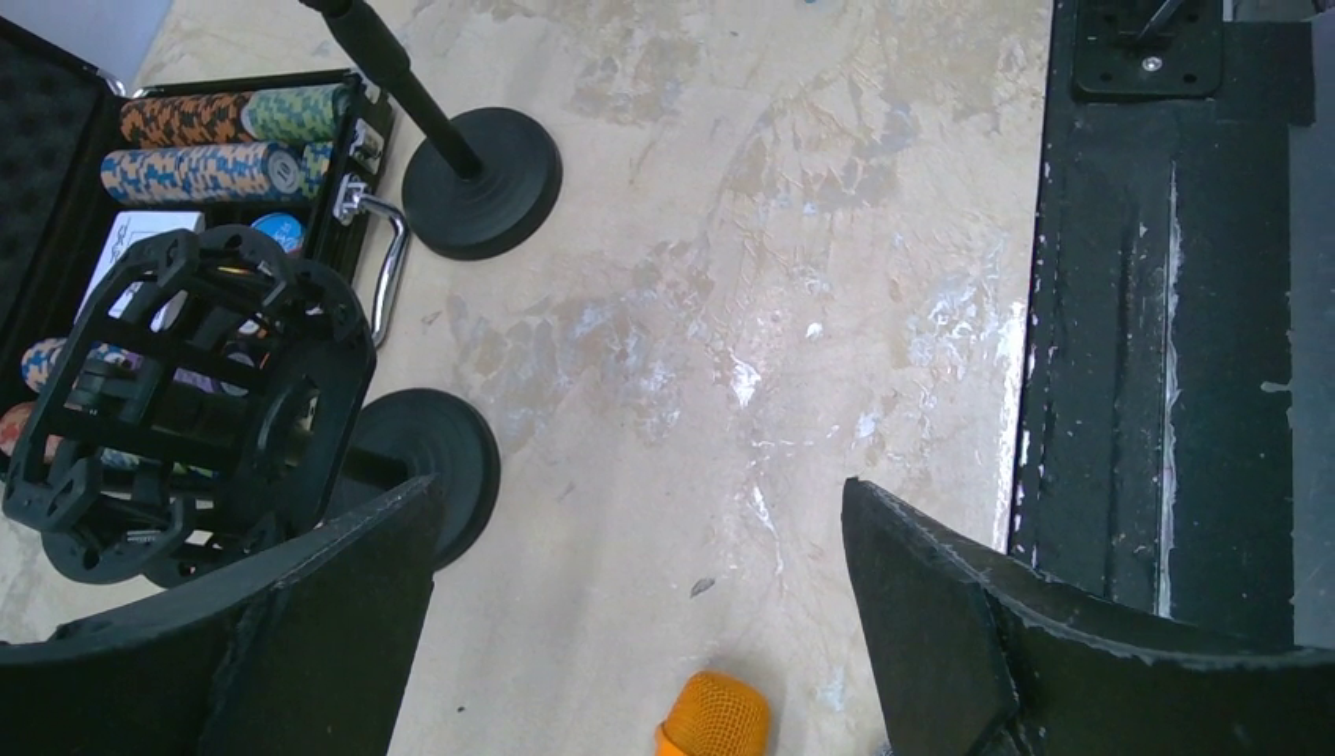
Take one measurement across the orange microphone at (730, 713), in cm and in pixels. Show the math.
Actual size ≈ 4.4 cm
Endpoints: (669, 713), (769, 713)
Size in pixels = 769 − 669 = 100 px
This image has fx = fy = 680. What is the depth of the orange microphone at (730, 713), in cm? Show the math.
Distance = focal length × actual size / size in pixels = 680 × 4.4 / 100 = 29.9 cm
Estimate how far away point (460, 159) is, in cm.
41.9
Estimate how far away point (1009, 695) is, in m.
0.077
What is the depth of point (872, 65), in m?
0.420
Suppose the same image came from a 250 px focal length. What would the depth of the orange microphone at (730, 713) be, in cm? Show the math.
Distance = focal length × actual size / size in pixels = 250 × 4.4 / 100 = 11.0 cm
